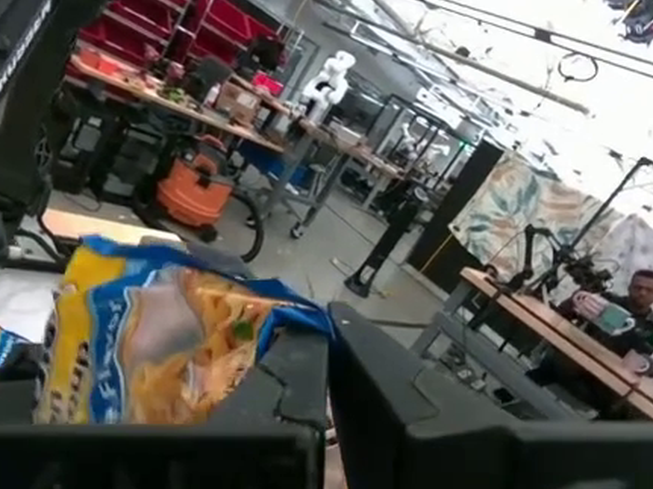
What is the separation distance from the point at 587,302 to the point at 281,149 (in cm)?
233.5

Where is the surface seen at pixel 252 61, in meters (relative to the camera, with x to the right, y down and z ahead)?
(-0.704, -1.720, 4.522)

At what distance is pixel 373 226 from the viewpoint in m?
5.478

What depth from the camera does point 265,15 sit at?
490.2 centimetres

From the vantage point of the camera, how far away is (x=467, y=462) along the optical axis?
1.77 inches

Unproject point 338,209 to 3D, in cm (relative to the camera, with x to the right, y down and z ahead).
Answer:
(11.8, -39.8, 562.7)

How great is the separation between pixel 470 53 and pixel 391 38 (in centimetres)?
84.1

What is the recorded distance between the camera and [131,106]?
2.971 meters

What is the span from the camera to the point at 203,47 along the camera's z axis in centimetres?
456.7

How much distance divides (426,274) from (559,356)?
224.6 centimetres

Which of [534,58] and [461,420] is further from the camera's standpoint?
[534,58]

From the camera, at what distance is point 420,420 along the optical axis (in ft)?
0.198

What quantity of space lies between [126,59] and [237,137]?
97.2cm

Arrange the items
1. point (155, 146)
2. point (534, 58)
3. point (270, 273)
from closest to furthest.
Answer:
point (155, 146)
point (270, 273)
point (534, 58)

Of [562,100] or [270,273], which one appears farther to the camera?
[562,100]

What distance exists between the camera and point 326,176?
4.313 metres

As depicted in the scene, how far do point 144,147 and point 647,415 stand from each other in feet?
9.649

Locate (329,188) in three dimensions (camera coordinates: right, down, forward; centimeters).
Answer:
(1.2, -49.6, 436.1)

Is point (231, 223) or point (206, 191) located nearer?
point (206, 191)

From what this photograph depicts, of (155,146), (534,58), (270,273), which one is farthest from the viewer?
(534,58)

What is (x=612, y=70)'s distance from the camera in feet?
14.234

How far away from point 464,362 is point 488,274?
21.48 inches

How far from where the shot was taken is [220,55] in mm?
4693
